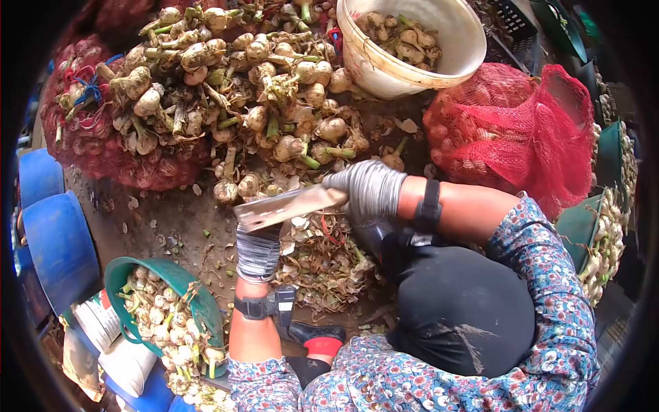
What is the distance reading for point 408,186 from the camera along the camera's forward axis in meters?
0.283

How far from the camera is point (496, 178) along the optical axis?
313 millimetres

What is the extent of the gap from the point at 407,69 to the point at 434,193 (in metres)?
0.181

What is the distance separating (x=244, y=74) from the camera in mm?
368

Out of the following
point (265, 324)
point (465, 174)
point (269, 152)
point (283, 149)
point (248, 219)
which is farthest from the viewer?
point (269, 152)

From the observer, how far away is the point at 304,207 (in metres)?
0.288

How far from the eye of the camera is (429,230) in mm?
294

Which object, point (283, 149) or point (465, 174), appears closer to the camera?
point (465, 174)

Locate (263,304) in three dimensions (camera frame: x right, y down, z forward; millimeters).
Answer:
(-103, 143, 286)

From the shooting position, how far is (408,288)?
25.9cm

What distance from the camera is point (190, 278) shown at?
1.670ft

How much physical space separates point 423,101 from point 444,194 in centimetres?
32.4

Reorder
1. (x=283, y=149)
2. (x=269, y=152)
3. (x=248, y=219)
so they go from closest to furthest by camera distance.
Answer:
(x=248, y=219) → (x=283, y=149) → (x=269, y=152)

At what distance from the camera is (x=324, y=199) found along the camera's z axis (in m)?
0.306

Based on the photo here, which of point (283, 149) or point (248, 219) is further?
point (283, 149)

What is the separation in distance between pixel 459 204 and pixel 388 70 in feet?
0.708

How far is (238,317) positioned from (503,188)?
1.764 feet

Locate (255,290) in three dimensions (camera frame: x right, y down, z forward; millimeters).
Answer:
(-112, 118, 282)

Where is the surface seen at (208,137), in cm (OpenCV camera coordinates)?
(-29.1, -17.2, 41.9)

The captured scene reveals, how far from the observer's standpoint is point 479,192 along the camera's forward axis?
240mm

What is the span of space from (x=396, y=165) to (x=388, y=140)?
80 millimetres

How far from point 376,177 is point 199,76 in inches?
14.05

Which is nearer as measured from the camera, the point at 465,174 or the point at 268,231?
the point at 268,231
